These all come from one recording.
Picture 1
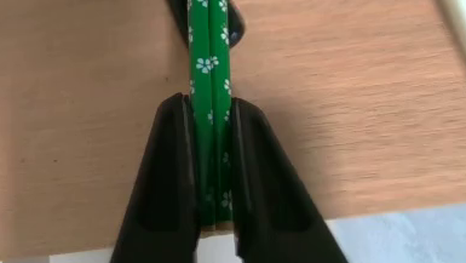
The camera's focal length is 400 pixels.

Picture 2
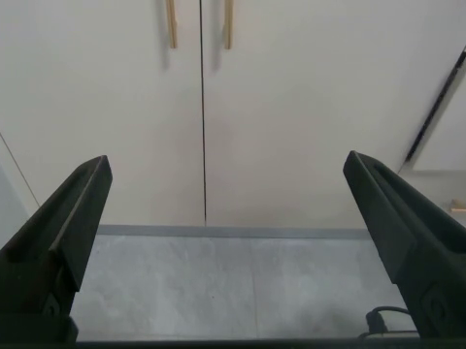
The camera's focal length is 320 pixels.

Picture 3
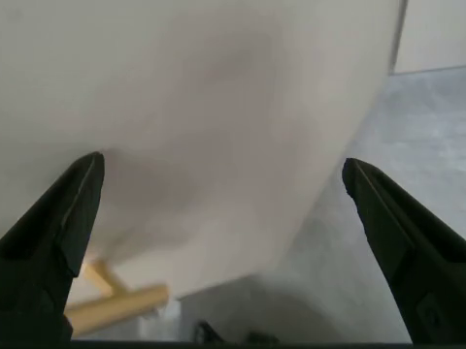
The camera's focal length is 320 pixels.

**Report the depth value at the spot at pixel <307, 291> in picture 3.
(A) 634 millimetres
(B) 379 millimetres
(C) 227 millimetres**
(A) 634 millimetres

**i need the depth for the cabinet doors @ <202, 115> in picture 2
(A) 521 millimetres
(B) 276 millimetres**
(A) 521 millimetres

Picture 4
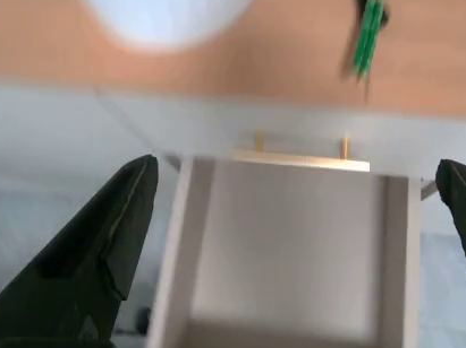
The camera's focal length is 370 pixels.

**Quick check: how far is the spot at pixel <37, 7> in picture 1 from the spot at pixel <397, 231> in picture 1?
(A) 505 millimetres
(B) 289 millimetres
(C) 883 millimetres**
(C) 883 millimetres

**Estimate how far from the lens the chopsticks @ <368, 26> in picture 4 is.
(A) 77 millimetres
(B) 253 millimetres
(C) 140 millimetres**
(B) 253 millimetres

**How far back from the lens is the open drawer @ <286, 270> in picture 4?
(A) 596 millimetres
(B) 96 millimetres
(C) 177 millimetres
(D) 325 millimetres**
(A) 596 millimetres

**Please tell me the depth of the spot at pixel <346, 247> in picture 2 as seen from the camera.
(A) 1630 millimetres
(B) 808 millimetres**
(B) 808 millimetres

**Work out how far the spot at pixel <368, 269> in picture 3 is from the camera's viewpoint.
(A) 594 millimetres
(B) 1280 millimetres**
(A) 594 millimetres

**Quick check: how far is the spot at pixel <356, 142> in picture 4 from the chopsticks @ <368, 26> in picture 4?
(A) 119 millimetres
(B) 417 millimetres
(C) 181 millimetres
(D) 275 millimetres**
(A) 119 millimetres

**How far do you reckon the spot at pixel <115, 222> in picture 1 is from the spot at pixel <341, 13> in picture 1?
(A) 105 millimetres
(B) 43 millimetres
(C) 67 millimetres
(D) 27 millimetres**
(A) 105 millimetres

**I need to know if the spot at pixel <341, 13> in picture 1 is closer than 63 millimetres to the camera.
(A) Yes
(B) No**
(B) No

